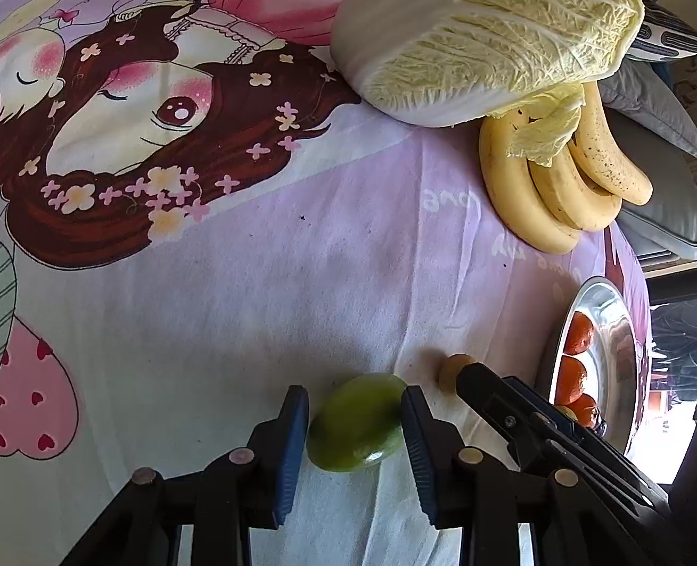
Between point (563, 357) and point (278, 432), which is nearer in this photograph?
point (278, 432)

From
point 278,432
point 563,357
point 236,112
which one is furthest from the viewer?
point 563,357

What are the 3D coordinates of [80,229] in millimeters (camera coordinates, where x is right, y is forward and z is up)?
(-116, 105, 27)

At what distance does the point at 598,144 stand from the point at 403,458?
0.237m

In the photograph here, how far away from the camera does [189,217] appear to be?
0.129m

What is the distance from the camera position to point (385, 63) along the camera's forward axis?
143 mm

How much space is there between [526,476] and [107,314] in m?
0.157

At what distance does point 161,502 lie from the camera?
5.7 centimetres

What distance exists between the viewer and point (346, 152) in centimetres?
17.1

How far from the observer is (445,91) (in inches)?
5.69

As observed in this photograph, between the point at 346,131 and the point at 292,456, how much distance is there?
16.6 cm

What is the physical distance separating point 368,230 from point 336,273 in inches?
1.20

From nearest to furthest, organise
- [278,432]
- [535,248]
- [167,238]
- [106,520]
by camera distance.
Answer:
[106,520] → [278,432] → [167,238] → [535,248]

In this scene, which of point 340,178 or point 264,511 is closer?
point 264,511

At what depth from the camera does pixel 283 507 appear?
6.7 centimetres

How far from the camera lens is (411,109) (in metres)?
0.168

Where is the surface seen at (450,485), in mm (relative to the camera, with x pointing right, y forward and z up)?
(26, 67, -50)

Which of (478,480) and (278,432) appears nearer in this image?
(478,480)

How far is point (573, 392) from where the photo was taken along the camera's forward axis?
0.618 feet

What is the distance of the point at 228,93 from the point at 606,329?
1.316 feet

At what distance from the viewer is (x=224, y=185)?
0.138 m

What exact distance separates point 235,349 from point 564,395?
0.719 ft

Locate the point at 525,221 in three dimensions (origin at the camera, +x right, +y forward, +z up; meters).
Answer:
(0.132, 0.217, 0.049)
